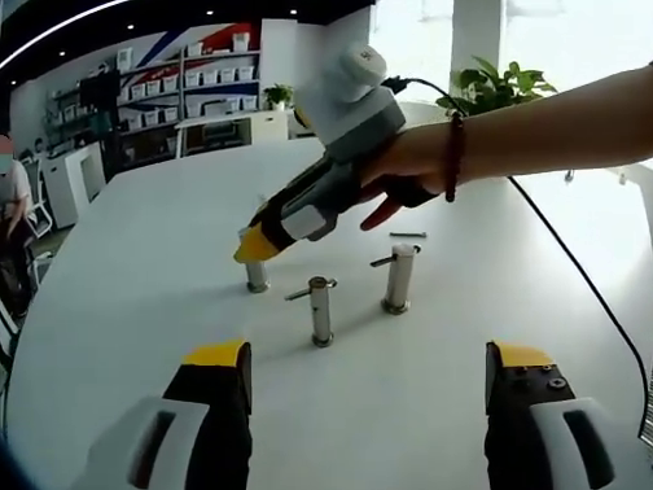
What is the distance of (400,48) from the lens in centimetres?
305.4

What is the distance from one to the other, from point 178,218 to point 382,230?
1.141 ft

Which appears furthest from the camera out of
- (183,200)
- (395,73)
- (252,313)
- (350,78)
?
(395,73)

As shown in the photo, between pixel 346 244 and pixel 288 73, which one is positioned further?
pixel 288 73

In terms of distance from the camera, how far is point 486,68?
23.78 inches

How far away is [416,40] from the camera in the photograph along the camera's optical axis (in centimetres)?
276.5

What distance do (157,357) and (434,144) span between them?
0.289 meters

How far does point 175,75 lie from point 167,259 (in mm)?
5247

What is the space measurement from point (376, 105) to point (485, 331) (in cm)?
21.4

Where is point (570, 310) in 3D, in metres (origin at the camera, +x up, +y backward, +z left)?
(-0.082, -0.211, -0.268)

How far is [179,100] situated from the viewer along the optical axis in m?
3.944

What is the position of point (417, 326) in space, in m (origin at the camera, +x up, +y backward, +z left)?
(-0.074, -0.231, -0.080)

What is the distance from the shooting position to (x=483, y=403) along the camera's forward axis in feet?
0.503

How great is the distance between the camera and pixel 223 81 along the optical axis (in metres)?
4.179

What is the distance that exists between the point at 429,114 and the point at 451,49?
2.995ft

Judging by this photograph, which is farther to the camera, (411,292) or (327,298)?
(411,292)

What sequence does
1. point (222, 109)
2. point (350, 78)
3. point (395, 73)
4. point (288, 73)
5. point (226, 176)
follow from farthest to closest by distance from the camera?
1. point (288, 73)
2. point (222, 109)
3. point (395, 73)
4. point (226, 176)
5. point (350, 78)

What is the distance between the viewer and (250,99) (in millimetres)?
4555

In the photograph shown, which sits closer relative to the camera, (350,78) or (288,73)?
(350,78)

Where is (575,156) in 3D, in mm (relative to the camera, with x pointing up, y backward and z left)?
(63, -130, -180)

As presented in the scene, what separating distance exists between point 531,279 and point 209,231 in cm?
45.0

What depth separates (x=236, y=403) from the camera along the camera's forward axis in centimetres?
7.3

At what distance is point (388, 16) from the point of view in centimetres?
303.0
